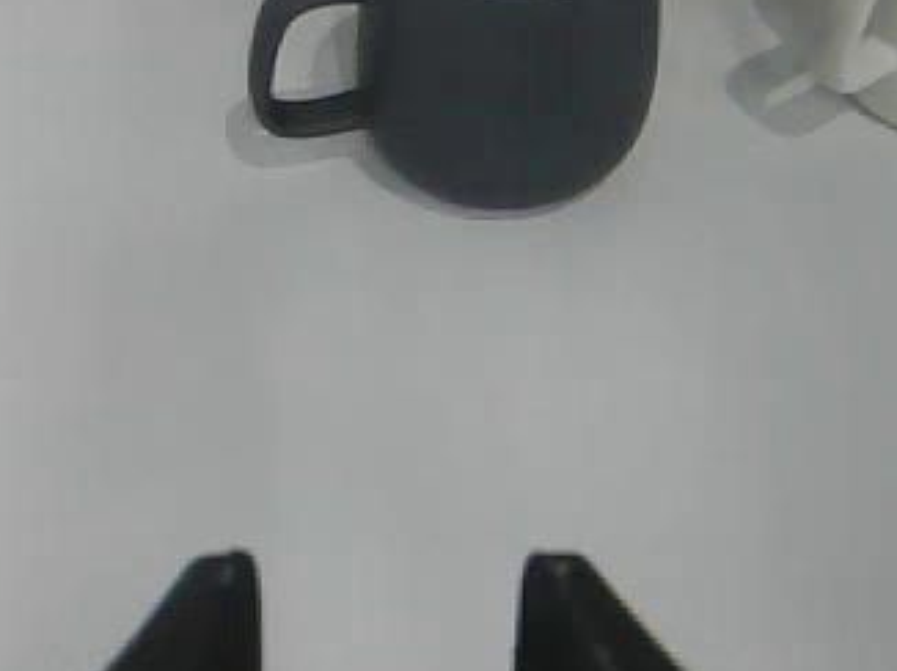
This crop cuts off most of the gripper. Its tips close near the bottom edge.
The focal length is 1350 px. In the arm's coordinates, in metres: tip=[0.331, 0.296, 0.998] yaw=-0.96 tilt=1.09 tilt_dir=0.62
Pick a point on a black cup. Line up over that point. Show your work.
Black cup: pixel (515, 12)
Spot straight below the gripper: below the image
Gap right in the image ≈ 0.036 m
Gap up in the image ≈ 0.230 m
Image right, in the arm's axes = (cos(yaw), sin(yaw)) = (cos(-0.96), sin(-0.96)) = (0.574, -0.819)
Image up, in the arm's axes = (-sin(yaw), cos(yaw)) = (0.819, 0.574)
Move = gap right · image right + gap up · image up = 0.036 · (0.574, -0.819) + 0.230 · (0.819, 0.574) = (0.209, 0.103) m
New position = tip + move = (0.331, 0.296) + (0.209, 0.103) = (0.540, 0.399) m
Distance to move = √(0.209² + 0.103²) = 0.233 m
Lined up to begin with (within 0.02 m)? 0.233 ≥ 0.02, so no
